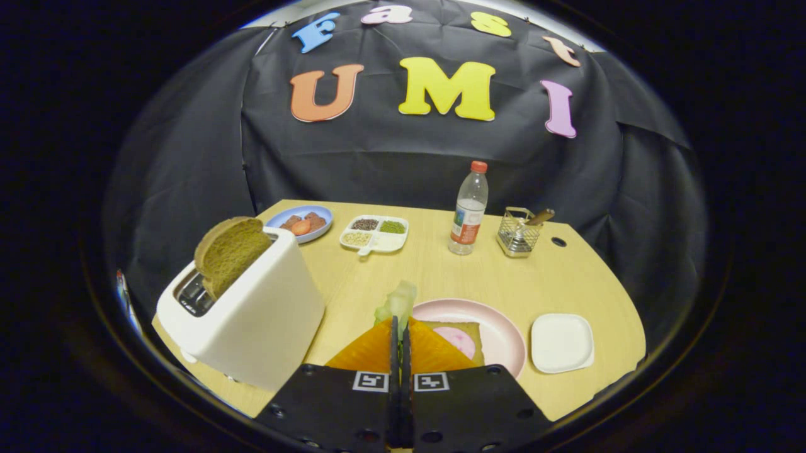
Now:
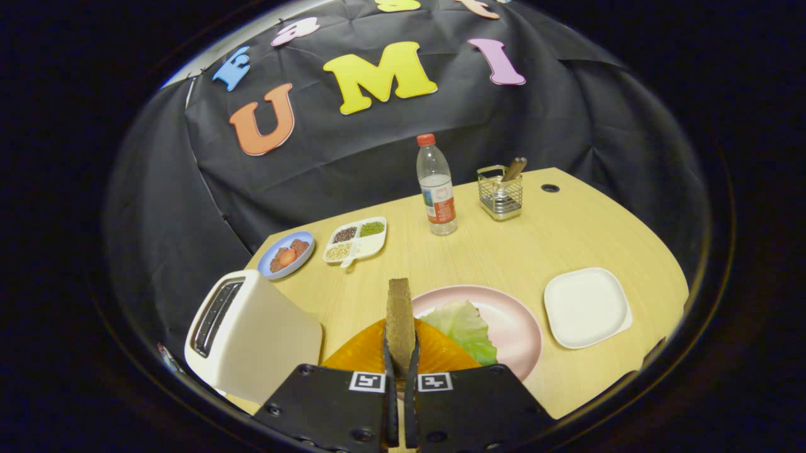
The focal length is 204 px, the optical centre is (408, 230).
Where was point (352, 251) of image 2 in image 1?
[370, 243]
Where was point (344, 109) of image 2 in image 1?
[402, 108]
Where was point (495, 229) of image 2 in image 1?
[503, 263]
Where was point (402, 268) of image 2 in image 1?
[415, 272]
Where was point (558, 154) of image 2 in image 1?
[574, 212]
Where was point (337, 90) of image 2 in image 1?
[403, 88]
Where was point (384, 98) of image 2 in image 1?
[443, 111]
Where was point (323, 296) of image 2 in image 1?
[329, 277]
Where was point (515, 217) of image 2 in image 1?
[523, 257]
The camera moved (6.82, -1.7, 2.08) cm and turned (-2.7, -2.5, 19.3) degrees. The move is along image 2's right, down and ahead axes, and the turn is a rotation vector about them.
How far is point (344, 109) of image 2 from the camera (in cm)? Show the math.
Same point in image 1: (402, 108)
Lens distortion: too large to triangulate
Depth by eye: about 56.7 cm
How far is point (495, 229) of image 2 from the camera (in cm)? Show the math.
Same point in image 1: (503, 263)
Lens distortion: too large to triangulate
Depth by eye: about 41.0 cm
